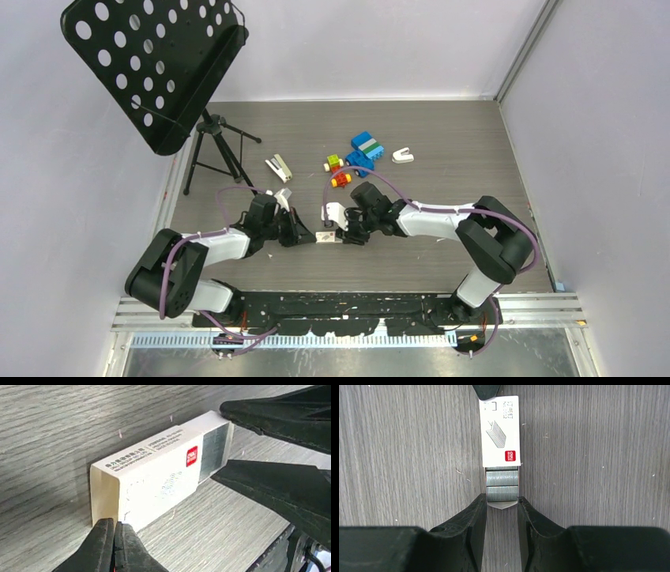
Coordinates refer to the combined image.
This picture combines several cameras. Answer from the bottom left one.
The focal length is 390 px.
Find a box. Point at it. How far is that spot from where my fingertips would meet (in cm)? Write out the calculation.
Where the fingertips would meet: pixel (110, 526), depth ≈ 14.9 cm
Box: pixel (155, 472), depth ≈ 15.3 cm
Ahead = object depth − fingertip depth = 15.3 − 14.9 = 0.4 cm
Right of the fingertips ≈ 1.8 cm
Down from the fingertips ≈ -2.0 cm
Straight-line distance = √(ahead² + right² + down²) = √(0.4² + 1.8² + (-2.0)²) = 2.7 cm
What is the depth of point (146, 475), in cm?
14.8
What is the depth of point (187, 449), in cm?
16.5
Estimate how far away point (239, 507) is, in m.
0.282
